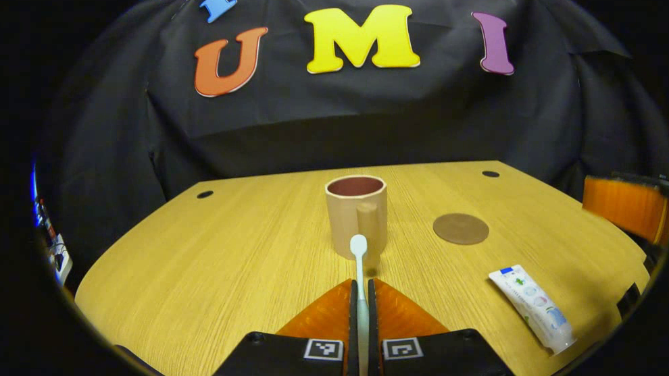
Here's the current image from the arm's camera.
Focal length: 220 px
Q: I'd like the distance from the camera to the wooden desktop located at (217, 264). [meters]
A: around 0.264 m
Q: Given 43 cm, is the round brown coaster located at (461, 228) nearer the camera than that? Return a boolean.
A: true
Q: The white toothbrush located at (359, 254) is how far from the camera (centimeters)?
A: around 16.9 cm
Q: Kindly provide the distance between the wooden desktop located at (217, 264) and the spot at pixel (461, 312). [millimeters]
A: around 317 mm
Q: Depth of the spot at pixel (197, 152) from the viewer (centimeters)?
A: around 66.3 cm
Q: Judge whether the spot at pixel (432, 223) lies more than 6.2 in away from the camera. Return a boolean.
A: true
